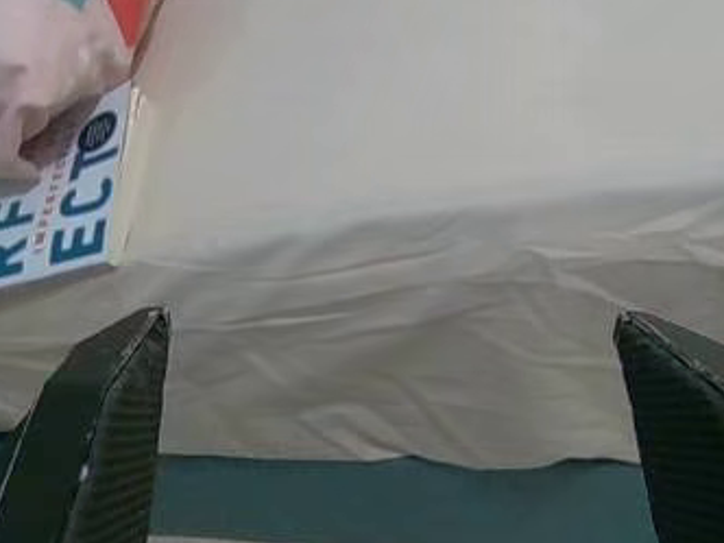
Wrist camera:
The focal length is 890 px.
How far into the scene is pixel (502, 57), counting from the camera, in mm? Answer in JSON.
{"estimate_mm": 549}
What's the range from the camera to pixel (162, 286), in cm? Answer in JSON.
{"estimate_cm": 55.8}
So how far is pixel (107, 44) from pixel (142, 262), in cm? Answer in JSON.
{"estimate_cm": 16.3}
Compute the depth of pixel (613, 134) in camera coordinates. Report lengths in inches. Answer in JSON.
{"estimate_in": 19.3}
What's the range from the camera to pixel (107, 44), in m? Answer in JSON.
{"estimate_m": 0.598}
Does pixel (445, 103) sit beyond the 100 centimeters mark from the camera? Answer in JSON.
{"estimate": false}
